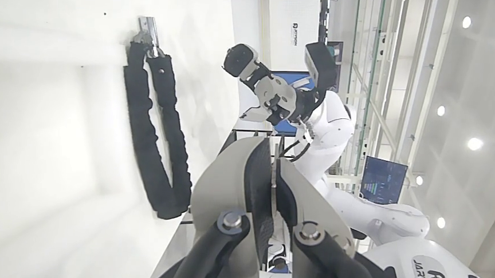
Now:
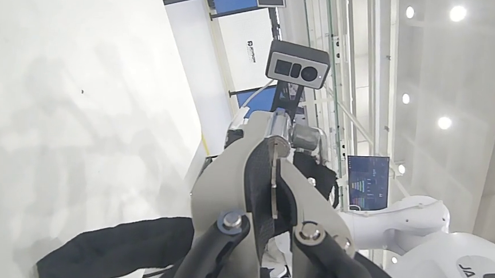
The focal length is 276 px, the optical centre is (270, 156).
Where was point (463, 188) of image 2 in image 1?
[477, 212]
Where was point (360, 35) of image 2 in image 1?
[410, 37]
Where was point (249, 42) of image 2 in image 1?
[294, 24]
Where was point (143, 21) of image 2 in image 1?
[212, 20]
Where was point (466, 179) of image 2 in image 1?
[482, 204]
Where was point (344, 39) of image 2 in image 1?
[391, 36]
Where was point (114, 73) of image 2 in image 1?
[188, 65]
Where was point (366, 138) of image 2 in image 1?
[390, 143]
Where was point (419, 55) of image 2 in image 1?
[465, 70]
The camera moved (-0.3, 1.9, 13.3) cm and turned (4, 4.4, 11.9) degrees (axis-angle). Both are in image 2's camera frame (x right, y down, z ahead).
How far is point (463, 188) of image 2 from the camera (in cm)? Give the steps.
In image 1: (477, 212)
Lens distortion: too large to triangulate
Depth ≈ 458.8 cm
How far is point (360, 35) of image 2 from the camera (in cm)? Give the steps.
In image 1: (410, 37)
Lens distortion: small
Corrected for the turn = (410, 37) rotated by (-4, -4.4, -11.9) degrees = (357, 40)
Shift in y = 40 - 35 = 5 px, too small to triangulate
Depth ≈ 510.4 cm
